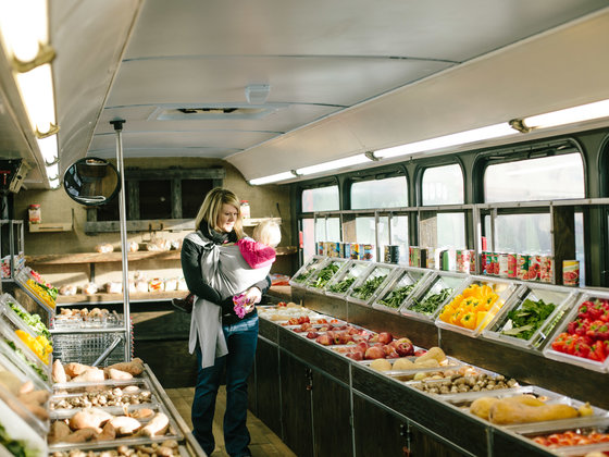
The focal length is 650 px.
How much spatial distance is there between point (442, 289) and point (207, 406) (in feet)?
6.40

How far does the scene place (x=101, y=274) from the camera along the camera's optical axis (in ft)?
29.2

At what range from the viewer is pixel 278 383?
226 inches

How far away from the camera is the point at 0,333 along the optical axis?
11.0ft

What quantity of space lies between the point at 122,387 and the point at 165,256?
17.0ft

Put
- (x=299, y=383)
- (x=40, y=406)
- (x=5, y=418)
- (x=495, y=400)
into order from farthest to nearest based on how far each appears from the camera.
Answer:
(x=299, y=383) > (x=495, y=400) > (x=40, y=406) > (x=5, y=418)

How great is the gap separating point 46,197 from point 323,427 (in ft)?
18.5

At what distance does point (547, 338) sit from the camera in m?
3.51

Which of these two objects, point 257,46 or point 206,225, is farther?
point 206,225

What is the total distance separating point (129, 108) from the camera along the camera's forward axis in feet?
16.4

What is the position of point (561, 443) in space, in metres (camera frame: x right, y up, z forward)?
(1.10, -0.92, 2.77)

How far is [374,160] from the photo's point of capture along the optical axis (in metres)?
5.54

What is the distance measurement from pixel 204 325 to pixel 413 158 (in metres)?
2.44

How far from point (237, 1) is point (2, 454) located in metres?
1.85

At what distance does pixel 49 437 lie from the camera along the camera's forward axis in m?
2.77

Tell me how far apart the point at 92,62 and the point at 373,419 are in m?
2.78

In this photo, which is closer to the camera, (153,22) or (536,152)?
(153,22)

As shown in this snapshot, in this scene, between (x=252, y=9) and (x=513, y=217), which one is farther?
(x=513, y=217)

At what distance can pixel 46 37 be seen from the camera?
1.45 m

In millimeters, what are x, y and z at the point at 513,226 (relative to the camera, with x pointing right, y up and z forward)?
(1591, 12, 4933)

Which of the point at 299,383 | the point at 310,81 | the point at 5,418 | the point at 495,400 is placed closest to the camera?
the point at 5,418

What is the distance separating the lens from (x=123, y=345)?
605 cm

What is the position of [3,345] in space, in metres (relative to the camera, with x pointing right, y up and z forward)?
(-1.41, -0.55, 3.08)
